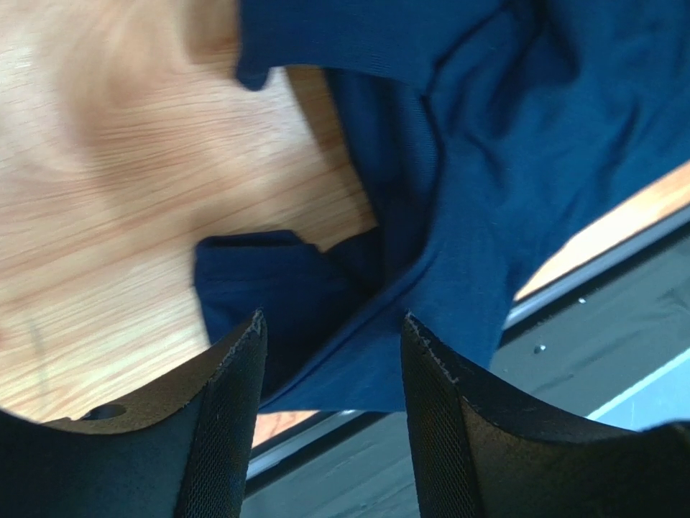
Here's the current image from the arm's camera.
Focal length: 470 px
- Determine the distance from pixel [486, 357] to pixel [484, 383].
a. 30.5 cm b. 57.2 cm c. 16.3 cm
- c
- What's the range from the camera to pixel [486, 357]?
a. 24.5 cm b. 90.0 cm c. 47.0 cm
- a
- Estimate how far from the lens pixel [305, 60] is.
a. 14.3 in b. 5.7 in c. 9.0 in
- b
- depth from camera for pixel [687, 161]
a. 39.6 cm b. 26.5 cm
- b
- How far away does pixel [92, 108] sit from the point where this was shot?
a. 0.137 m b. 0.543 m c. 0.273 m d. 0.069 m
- a
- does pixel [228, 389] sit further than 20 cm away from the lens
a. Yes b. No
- b
